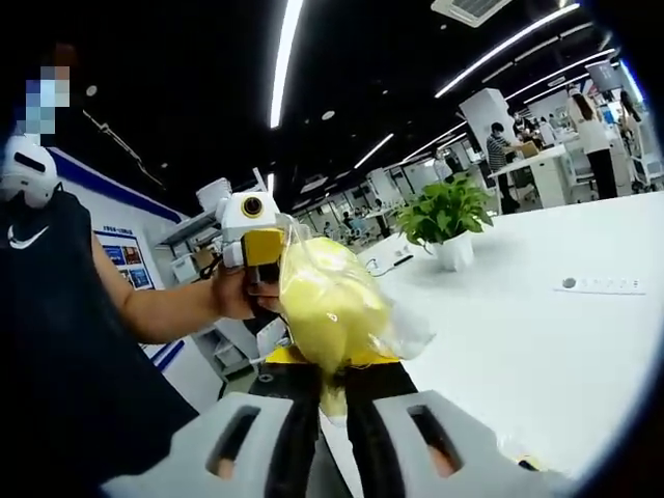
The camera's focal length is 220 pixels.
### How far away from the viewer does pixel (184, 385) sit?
Somewhere near 130.5cm.

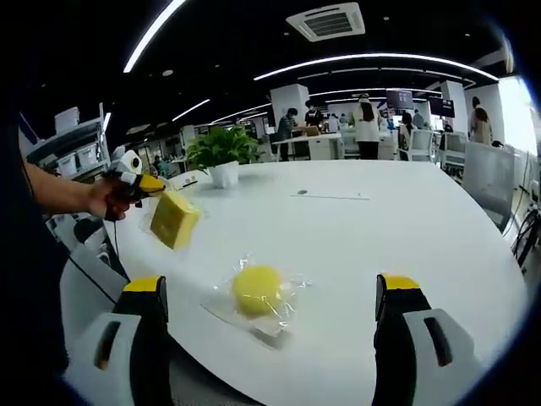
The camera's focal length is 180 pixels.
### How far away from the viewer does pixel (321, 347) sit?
Somewhere near 16.1cm.

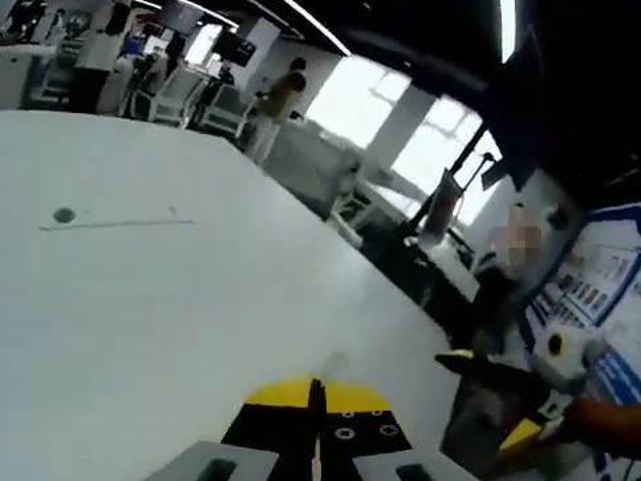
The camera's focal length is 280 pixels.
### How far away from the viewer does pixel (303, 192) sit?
Somewhere near 144.9cm.

